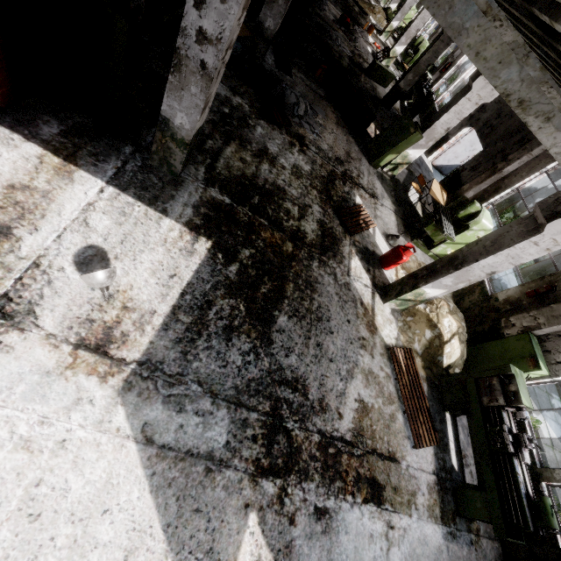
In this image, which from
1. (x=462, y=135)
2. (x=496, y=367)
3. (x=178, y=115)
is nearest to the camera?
(x=178, y=115)

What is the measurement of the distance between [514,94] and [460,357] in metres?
6.17

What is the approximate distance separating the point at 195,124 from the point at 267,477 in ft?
17.4

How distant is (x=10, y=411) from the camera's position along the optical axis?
2.88m

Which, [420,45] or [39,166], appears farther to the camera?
[420,45]

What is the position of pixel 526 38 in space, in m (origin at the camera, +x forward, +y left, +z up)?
(4.96, -4.35, 4.29)

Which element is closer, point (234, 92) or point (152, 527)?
point (152, 527)

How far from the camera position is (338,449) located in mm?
4668

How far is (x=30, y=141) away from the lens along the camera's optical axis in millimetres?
4141

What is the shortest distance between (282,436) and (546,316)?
22.4ft

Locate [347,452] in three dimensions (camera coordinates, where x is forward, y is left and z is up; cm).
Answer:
(473, -113, -290)

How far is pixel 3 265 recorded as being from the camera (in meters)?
3.36

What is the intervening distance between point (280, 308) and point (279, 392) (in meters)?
1.47

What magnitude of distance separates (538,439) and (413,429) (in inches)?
231

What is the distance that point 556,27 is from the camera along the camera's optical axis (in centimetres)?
247

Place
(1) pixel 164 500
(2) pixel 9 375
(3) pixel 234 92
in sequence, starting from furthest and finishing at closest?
1. (3) pixel 234 92
2. (1) pixel 164 500
3. (2) pixel 9 375

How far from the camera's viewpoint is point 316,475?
4.29 m

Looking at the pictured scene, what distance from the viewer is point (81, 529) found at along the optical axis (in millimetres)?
2795

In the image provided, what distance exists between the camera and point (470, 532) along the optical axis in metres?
5.40

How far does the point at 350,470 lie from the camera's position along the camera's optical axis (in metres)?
4.62

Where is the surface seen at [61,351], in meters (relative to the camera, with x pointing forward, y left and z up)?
(3.30, 2.57, -0.84)

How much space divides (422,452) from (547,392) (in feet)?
27.2

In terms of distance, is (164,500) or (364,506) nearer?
(164,500)
